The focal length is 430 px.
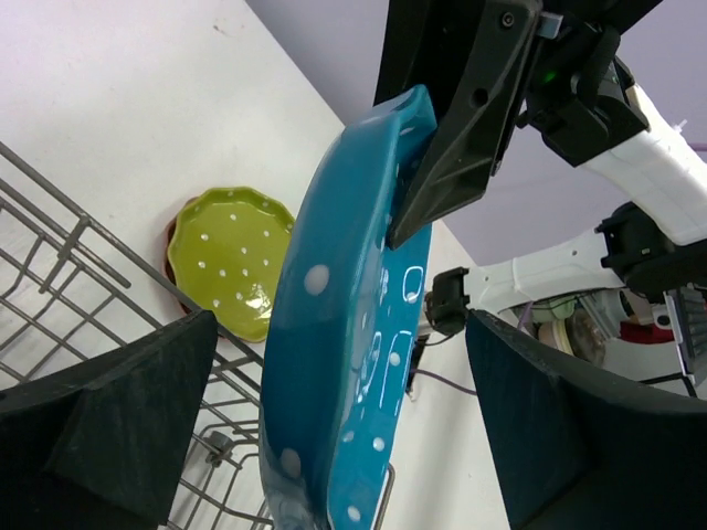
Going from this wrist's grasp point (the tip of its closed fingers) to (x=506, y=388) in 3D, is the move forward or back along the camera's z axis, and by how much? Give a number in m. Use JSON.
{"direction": "back", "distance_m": 0.038}

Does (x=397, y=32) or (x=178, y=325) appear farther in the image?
(x=397, y=32)

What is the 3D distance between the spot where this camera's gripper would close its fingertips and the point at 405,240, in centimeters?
7.2

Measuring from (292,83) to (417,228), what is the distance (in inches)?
24.11

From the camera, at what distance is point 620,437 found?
64mm

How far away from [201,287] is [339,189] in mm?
401

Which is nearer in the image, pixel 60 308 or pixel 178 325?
pixel 178 325

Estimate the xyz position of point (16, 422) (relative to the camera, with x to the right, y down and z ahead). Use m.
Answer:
(-0.050, 0.023, 0.063)

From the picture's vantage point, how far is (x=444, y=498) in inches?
27.39

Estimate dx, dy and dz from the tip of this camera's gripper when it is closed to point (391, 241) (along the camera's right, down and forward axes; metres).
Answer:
(0.022, -0.030, 0.049)

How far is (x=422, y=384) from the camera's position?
74.0 centimetres

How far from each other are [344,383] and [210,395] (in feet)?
1.38

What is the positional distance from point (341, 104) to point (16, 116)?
21.10 inches

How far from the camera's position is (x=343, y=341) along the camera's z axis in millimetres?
106

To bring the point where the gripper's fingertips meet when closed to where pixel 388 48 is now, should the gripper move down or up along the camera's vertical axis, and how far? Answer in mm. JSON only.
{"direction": "up", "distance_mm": 124}

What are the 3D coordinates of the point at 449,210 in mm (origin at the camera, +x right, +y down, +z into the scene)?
(50, -32, 234)

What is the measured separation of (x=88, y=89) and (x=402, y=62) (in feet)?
1.43

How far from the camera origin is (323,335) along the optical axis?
0.355 ft

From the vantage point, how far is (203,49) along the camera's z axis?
2.016 feet

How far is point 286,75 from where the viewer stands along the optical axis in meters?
0.73

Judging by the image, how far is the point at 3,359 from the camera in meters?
0.36

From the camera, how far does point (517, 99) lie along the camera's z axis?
21.2 centimetres

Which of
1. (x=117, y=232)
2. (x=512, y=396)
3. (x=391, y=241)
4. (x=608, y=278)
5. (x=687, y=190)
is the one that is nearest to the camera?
(x=512, y=396)

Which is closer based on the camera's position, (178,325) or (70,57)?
(178,325)

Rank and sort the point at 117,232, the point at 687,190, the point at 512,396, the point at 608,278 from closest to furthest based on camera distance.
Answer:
the point at 512,396, the point at 687,190, the point at 117,232, the point at 608,278

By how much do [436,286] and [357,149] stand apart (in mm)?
546

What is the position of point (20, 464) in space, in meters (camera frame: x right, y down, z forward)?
(-0.051, 0.029, 0.064)
